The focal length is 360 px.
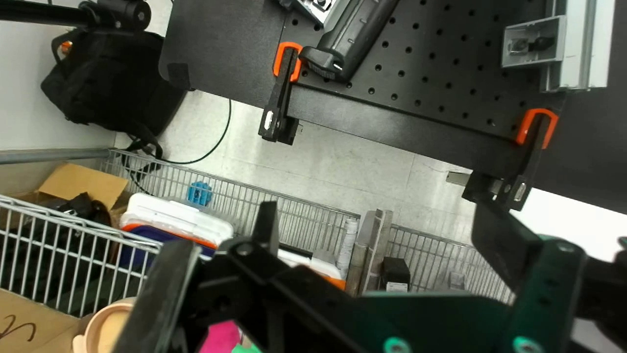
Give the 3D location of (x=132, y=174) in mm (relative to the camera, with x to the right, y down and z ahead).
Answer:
(-628, -6, 1249)

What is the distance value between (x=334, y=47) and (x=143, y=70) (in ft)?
2.57

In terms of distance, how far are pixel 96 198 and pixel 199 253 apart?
3.165 feet

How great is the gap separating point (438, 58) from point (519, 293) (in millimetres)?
331

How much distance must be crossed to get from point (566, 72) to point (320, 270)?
671 mm

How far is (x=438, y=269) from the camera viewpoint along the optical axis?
1075 millimetres

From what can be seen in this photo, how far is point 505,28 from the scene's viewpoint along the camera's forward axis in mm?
352

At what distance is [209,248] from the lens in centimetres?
88.9

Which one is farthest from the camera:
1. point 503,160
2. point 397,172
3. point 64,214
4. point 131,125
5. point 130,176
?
point 130,176

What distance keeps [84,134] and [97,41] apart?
0.40 m

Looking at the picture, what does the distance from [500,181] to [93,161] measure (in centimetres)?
116.0

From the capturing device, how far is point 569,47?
315mm

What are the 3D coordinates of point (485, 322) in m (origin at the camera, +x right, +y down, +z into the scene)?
(0.041, 0.035, 0.085)

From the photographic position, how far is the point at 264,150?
3.989 ft

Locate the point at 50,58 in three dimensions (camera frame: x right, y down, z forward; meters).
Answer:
(-0.659, -0.295, 0.904)

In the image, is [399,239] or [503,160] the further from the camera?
[399,239]

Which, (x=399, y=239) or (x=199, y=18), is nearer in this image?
(x=199, y=18)

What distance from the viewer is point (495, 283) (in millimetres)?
1064

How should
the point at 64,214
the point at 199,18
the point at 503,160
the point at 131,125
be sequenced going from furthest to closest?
the point at 131,125
the point at 64,214
the point at 199,18
the point at 503,160

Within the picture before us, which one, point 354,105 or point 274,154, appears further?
point 274,154

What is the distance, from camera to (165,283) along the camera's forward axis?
9.5cm

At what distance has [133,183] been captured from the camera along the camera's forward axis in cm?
125.1

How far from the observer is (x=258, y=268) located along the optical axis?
0.332 feet
